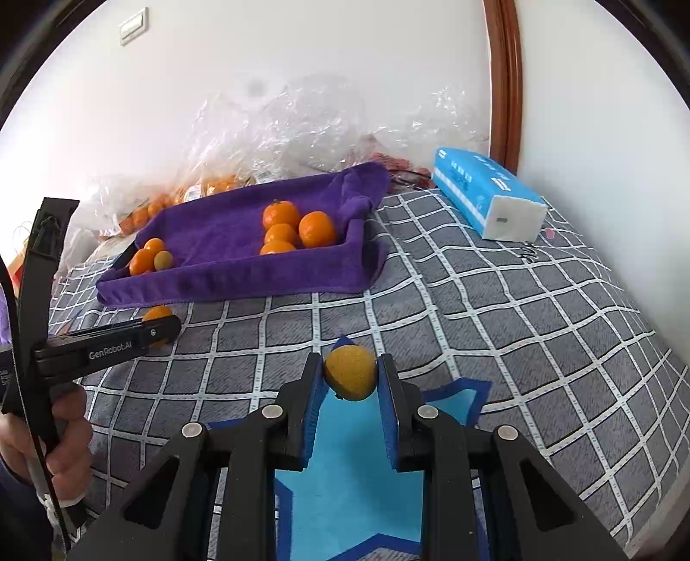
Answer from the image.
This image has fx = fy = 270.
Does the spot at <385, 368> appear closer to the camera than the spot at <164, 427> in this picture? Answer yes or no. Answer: Yes
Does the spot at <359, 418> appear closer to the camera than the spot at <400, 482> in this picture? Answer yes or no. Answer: No
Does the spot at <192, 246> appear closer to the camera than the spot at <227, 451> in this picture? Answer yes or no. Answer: No
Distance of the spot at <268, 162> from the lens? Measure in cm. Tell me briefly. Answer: The depth of the spot at <268, 162> is 38.3 cm.
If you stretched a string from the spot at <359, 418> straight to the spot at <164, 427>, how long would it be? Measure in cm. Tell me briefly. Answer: The estimated distance from the spot at <164, 427> to the spot at <359, 418> is 13.3 cm.
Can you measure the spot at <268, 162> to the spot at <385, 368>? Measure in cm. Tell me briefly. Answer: Going straight from the spot at <268, 162> to the spot at <385, 368> covers 40.0 cm.
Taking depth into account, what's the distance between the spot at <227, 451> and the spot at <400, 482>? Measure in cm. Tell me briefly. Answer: The spot at <227, 451> and the spot at <400, 482> sit about 9.1 cm from each other.
